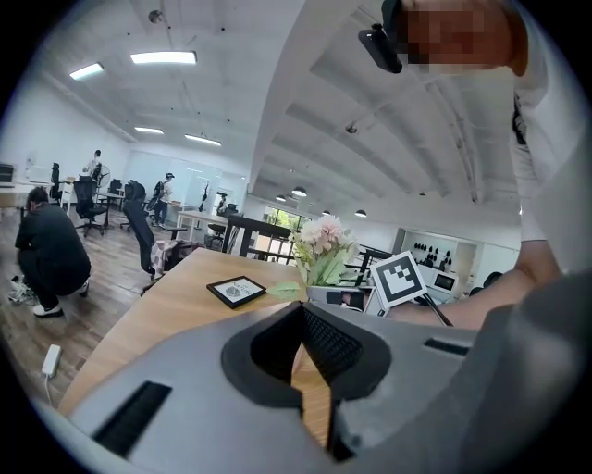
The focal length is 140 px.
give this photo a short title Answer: gripper's view of a busy office
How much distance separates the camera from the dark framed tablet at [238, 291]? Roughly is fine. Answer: About 0.5 m
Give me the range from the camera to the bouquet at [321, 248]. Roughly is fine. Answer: About 0.3 m
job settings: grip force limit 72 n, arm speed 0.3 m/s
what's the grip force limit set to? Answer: the grip force limit is 72 n.
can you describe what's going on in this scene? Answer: a gripper is held over a wooden table in a bright, open office, with flowers and a dark-framed item on the table. someone stands close by on the right, another person is crouching on the left, and a couple more people are in the background among desks and chairs.
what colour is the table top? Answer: it's a light wood brown.
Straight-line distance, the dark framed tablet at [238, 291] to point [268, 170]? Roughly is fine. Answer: About 6.1 m
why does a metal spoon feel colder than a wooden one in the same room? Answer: metal conducts heat away from your hand faster than wood does.
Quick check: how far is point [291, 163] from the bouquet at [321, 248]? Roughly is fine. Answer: About 5.5 m
